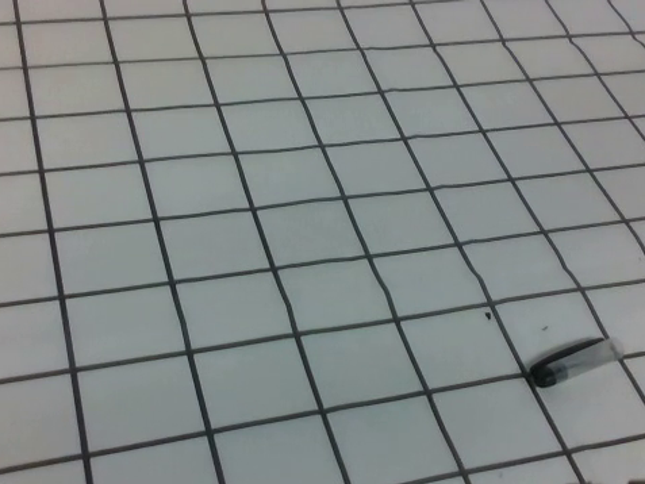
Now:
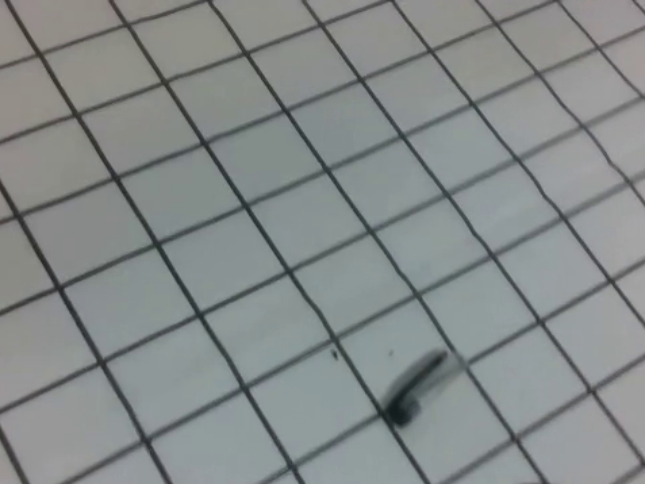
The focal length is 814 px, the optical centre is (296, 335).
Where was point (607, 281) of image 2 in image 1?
out of view
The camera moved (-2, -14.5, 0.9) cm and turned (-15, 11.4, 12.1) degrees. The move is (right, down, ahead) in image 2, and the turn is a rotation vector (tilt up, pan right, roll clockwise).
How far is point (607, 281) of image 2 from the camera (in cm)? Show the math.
Match in image 1: out of view, so can't triangulate
Estimated depth: about 47.1 cm
